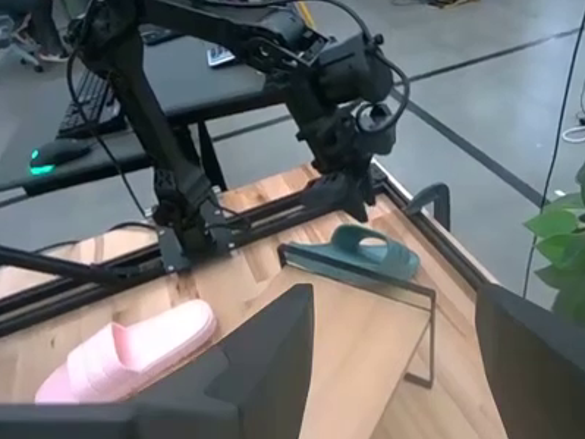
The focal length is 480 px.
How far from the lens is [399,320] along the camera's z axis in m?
0.51

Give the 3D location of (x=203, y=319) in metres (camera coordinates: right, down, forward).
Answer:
(-0.129, 0.148, 0.731)

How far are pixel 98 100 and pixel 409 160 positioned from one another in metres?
1.78

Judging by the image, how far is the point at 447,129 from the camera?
2824 millimetres

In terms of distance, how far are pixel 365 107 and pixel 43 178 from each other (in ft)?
2.71

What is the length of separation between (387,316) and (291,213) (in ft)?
1.41

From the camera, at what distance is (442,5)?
468.7 centimetres

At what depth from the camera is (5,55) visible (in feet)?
15.85

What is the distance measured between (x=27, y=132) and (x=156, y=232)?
1.876 ft

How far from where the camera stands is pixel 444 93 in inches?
125.85

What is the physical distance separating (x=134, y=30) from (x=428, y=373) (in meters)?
0.59

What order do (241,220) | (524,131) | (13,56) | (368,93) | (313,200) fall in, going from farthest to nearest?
(13,56)
(524,131)
(241,220)
(313,200)
(368,93)

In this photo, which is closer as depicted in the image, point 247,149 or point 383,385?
point 383,385

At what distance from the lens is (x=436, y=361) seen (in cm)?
62.7

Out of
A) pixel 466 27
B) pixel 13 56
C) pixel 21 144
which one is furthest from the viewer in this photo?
pixel 13 56

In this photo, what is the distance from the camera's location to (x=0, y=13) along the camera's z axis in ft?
15.91

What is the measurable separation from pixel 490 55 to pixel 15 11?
427.7 cm

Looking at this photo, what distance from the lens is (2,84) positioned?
14.921 feet

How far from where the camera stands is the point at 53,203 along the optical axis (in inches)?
111.82

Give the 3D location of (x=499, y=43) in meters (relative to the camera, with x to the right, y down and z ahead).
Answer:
(1.699, -1.448, 3.703)

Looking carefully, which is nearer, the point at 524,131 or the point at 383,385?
the point at 383,385

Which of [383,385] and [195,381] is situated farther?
[383,385]

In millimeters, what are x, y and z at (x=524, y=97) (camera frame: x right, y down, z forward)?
(1530, -805, 2959)
